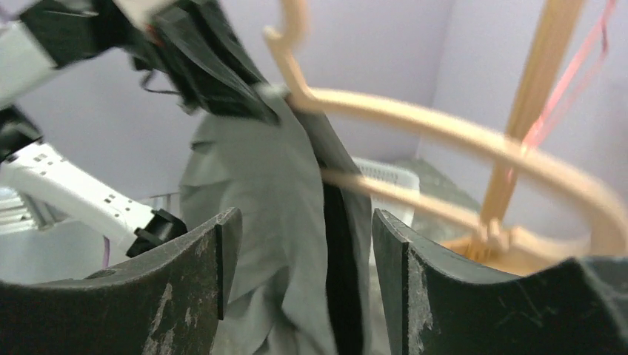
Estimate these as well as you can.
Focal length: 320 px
I need to line up with the cloth at (252,173). How far sideways? Use a full sentence.
=> The left/right gap between the gripper fingers and the cloth at (252,173) measures 0.066 m left.
How much more must the gripper move forward for its fingers to be level with the cloth at (252,173)? Use a full sentence.
=> Along where the gripper points, the separation between its tips and the cloth at (252,173) is 0.138 m.
